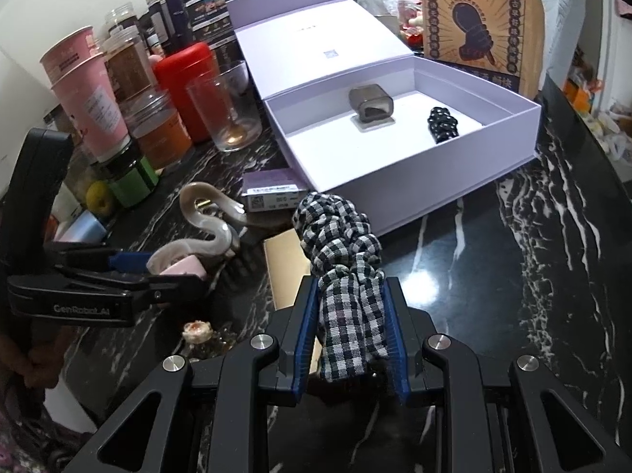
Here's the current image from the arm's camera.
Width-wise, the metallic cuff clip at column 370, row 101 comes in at 50 millimeters.
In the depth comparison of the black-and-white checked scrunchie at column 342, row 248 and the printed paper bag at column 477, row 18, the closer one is the black-and-white checked scrunchie.
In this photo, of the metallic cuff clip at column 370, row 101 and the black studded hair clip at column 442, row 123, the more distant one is the metallic cuff clip.
